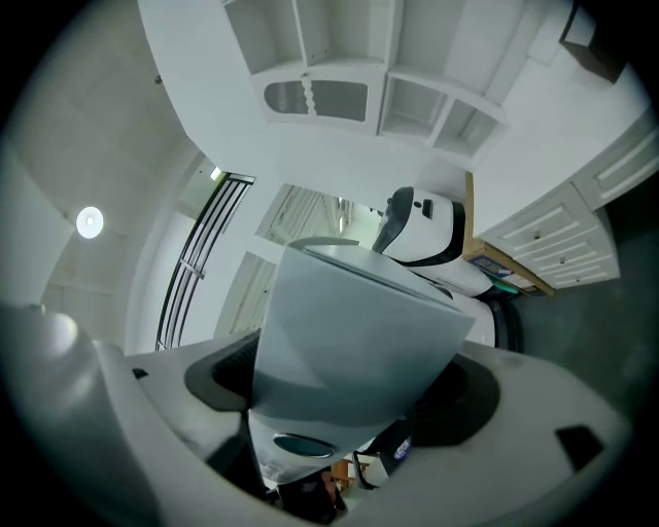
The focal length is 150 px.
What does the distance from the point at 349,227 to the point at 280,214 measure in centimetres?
387.4

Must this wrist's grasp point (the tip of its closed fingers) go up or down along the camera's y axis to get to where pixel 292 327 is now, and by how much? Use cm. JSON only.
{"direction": "up", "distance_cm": 2.9}

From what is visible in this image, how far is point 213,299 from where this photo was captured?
1.718 meters

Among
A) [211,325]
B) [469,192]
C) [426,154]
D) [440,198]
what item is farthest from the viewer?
[211,325]

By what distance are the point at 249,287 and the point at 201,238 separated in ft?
3.966

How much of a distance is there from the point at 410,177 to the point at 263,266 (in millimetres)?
2673

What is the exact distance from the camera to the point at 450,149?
0.539 metres

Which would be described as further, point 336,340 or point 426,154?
point 426,154

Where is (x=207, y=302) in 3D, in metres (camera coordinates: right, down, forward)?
(-1.666, 0.576, 1.710)

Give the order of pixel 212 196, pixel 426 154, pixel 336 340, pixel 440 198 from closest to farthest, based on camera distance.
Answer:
1. pixel 336 340
2. pixel 426 154
3. pixel 440 198
4. pixel 212 196

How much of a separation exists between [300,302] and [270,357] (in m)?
0.030

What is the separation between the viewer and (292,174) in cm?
169.3

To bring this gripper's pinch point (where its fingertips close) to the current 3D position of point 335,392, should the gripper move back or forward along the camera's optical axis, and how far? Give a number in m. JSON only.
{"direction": "back", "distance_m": 0.052}

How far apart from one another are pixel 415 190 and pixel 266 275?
291.3cm

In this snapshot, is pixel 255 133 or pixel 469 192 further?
pixel 255 133

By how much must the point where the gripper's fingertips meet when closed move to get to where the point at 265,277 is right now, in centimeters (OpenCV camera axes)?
(-135.2, 31.9, 287.2)

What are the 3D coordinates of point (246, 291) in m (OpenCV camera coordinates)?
(-1.553, 0.594, 2.573)

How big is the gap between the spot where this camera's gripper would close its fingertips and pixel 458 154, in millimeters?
913

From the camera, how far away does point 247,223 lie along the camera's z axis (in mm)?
1895

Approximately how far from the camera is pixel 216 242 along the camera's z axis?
2150mm

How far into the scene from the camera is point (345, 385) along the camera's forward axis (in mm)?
53

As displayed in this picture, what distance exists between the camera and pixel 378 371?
51 millimetres

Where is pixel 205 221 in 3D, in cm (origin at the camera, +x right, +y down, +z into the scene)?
(-218.5, -63.8, 220.5)

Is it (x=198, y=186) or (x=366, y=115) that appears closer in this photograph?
(x=366, y=115)

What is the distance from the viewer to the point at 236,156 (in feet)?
5.543

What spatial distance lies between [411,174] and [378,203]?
1.976 ft

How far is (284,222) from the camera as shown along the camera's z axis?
8.784ft
